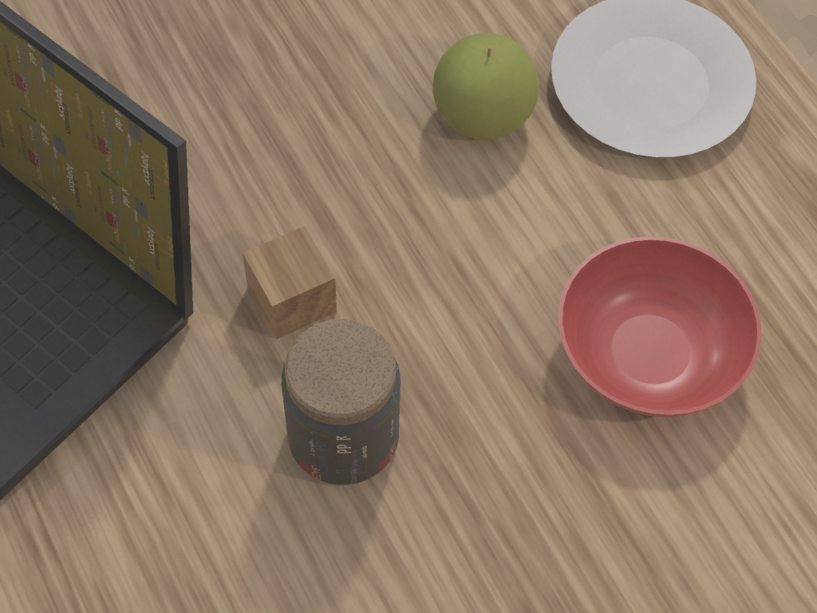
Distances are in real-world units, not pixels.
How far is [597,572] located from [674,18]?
48.7 centimetres

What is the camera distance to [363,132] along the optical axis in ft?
4.064

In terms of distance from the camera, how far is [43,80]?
1048mm

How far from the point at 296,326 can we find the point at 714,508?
32.8 centimetres

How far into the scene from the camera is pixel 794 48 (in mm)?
2282

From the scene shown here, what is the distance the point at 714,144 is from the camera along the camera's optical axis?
122.0 cm

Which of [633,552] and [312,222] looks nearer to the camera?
[633,552]

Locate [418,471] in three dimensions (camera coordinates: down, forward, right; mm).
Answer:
(116, 1096, 7)

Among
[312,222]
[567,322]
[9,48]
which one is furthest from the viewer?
[312,222]

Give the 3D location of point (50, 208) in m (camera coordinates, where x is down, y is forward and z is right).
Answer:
(-0.074, 1.182, -0.273)

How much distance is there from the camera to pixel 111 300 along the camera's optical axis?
1.144 m

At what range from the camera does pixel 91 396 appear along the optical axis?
1.107m

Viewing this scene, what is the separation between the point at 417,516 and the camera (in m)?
1.079

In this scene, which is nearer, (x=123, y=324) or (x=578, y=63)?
(x=123, y=324)

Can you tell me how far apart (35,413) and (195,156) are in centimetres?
25.0

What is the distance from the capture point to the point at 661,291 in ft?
3.805

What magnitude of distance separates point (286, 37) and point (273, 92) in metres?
0.058
